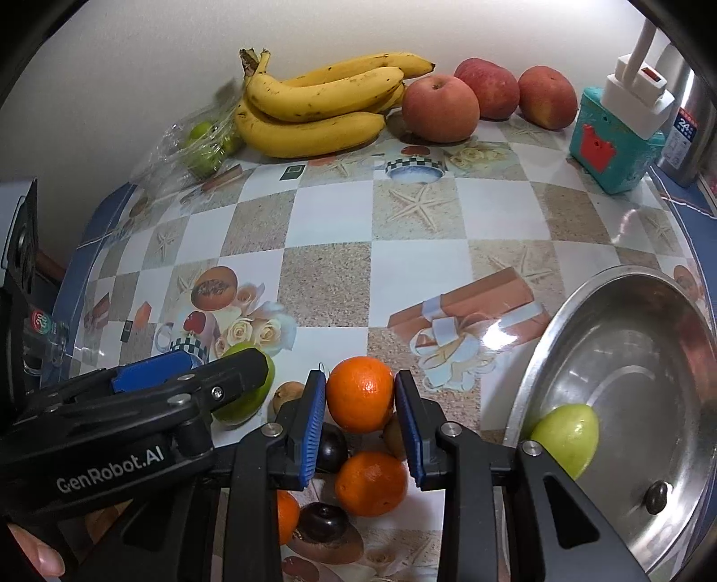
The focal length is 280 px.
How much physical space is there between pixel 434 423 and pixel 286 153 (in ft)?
0.854

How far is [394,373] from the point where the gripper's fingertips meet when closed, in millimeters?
31

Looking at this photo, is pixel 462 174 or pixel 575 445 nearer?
pixel 575 445

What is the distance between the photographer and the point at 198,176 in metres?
0.274

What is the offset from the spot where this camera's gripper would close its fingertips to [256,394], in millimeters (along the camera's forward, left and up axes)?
(11, 57, -11)

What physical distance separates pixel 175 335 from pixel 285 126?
0.221 m

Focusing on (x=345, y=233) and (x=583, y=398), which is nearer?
(x=583, y=398)

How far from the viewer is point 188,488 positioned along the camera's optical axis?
0.167ft

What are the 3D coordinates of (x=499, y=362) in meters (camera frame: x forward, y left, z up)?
(0.141, -0.082, -0.032)

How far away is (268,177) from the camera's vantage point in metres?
0.240

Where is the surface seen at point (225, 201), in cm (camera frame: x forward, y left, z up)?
(24.3, 13.4, 10.9)

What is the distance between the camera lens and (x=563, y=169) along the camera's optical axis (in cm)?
17.8

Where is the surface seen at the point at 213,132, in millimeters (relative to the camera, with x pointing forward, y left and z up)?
(229, 159, 194)

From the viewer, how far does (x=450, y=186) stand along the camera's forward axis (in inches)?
7.51

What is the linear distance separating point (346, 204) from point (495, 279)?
12.3cm

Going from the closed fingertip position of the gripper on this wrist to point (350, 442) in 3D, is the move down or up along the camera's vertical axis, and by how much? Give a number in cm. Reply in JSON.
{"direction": "down", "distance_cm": 4.0}

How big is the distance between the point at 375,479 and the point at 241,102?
0.353 metres

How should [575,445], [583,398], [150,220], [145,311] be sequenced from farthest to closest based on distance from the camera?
[150,220] > [145,311] > [583,398] > [575,445]

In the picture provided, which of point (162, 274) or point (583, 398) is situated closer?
point (583, 398)

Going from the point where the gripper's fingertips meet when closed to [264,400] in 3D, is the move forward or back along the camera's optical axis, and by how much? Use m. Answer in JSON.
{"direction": "forward", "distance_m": 0.019}

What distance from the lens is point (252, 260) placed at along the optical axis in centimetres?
20.4

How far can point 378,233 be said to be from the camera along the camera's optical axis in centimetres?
18.8

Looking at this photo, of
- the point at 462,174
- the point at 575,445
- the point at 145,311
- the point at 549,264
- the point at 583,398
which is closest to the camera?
the point at 575,445

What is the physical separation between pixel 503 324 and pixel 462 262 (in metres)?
0.048

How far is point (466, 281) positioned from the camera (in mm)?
162

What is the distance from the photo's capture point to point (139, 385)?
0.118 metres

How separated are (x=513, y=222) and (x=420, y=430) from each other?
165 mm
